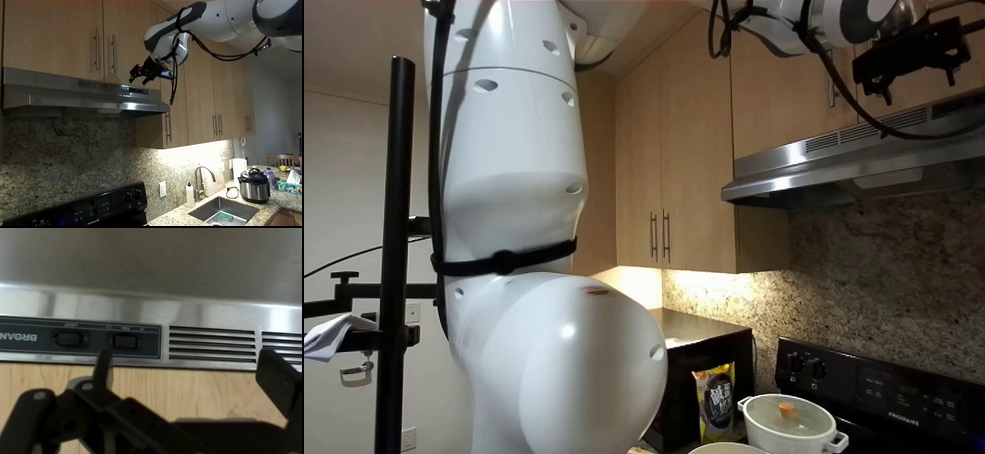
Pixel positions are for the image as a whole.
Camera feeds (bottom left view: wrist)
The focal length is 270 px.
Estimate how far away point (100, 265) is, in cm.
20.9
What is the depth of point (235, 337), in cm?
24.9
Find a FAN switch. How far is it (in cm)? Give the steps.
Position in the image: (125, 341)
Edges: (113, 341), (137, 341)
Apparent size = 137 - 113 = 24 px
Real size: about 2.0 cm
Distance = focal length * real size / apparent size = 270 * 2.0 / 24 = 22.5 cm
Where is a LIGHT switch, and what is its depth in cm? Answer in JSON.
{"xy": [69, 339], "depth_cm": 22.5}
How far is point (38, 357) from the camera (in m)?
0.222
